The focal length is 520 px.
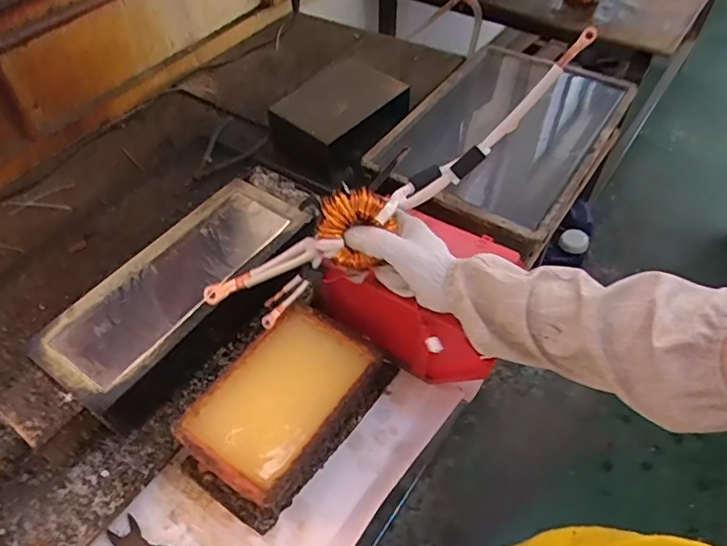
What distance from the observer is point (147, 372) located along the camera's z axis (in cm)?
53.5

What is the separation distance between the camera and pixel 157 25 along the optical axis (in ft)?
3.354

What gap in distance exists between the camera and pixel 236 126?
0.969 m

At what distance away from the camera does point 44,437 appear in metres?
0.510

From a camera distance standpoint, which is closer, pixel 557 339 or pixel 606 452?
pixel 557 339

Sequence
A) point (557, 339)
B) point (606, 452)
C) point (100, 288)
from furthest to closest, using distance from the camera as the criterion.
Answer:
point (606, 452) > point (100, 288) > point (557, 339)

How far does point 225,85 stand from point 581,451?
1215 millimetres

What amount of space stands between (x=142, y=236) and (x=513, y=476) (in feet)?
3.283

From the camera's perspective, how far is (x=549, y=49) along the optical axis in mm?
1250

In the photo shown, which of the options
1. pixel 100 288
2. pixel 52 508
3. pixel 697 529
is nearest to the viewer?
pixel 52 508

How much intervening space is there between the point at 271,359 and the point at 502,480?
0.881m

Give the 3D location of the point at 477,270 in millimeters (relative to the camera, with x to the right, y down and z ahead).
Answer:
(106, -2, 487)

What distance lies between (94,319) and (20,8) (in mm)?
582

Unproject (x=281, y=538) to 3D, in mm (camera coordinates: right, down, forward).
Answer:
(-81, 260, 510)

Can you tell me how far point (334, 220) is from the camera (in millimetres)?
504

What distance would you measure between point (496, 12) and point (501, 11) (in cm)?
1.2

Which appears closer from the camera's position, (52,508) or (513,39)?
(52,508)

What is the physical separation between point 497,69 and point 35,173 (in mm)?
881

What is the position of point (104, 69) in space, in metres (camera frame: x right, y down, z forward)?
(-0.493, -0.386, 0.982)

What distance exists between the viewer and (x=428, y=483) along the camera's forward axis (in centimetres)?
125.7

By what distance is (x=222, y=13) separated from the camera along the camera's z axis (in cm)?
115.3

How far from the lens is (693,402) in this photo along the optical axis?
15.08 inches

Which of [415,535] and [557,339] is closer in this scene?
[557,339]
